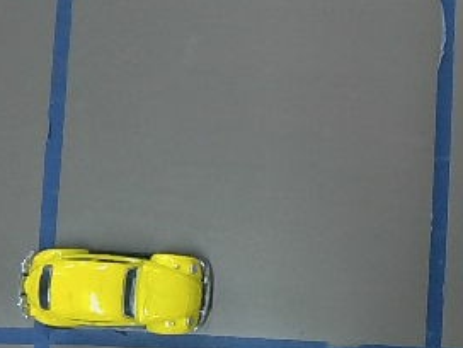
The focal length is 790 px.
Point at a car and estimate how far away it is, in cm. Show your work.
Position in the image: (116, 290)
Endpoints: (23, 286), (212, 295)
Apparent size = √((212 − 23)² + (295 − 286)²) = 189 px
Physical size ≈ 11.0 cm
Distance from the camera = focal length × physical size ÷ apparent size = 790 × 11.0 ÷ 189 = 46.0 cm
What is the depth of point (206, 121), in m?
0.494
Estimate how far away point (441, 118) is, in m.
0.492
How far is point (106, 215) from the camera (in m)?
0.492
